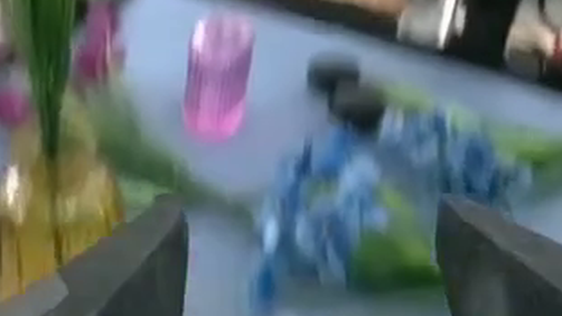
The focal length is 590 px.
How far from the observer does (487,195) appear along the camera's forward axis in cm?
39.7

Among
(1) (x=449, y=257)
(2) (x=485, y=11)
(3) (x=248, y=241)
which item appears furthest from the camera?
(2) (x=485, y=11)

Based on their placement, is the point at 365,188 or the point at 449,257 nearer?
the point at 449,257

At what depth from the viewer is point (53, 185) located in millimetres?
231

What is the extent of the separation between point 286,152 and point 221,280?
133 mm

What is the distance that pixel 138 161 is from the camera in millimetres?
372

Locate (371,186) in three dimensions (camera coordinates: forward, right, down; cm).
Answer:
(35.8, 5.4, 1.7)

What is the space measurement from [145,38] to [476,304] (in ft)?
1.62

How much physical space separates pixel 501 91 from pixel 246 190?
0.30 meters

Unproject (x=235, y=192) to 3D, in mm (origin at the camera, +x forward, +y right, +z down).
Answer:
(391, -30, 22)

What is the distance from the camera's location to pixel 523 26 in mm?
586

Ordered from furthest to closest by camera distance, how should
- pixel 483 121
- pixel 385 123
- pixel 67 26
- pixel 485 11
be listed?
pixel 485 11, pixel 483 121, pixel 385 123, pixel 67 26

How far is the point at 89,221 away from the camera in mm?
240

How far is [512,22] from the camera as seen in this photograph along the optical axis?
22.56 inches

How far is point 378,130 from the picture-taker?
1.513ft

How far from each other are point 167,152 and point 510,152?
0.26 m

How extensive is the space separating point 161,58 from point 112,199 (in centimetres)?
28.8

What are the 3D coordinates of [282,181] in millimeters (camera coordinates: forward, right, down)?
(348, 1, 13)

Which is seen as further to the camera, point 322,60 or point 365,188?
point 322,60

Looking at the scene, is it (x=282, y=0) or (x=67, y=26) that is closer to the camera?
(x=67, y=26)

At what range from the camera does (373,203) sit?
1.131 feet

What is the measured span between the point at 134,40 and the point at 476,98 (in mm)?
321

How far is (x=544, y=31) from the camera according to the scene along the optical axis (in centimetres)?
60.0
